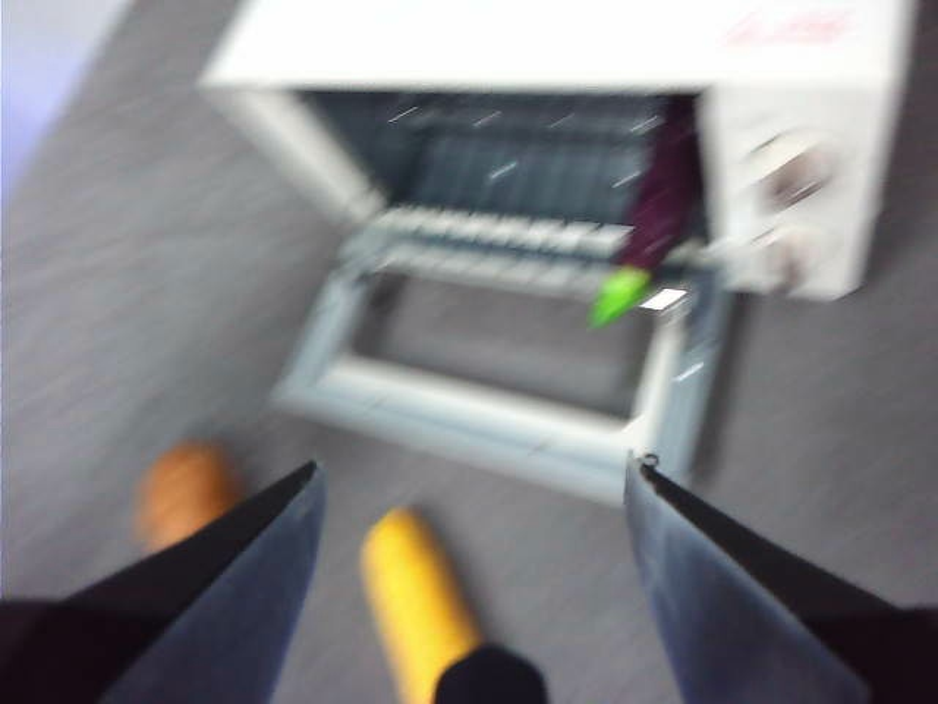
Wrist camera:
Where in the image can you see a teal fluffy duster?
I don't see the teal fluffy duster anywhere in the frame.
